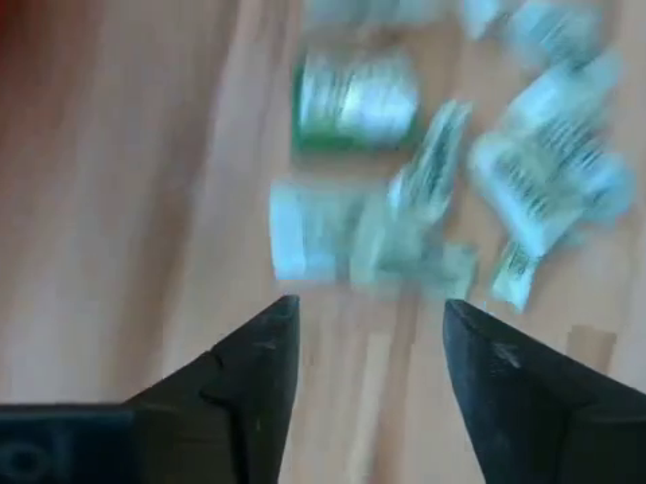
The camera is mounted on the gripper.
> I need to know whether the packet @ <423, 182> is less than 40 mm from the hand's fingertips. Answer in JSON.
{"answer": false}
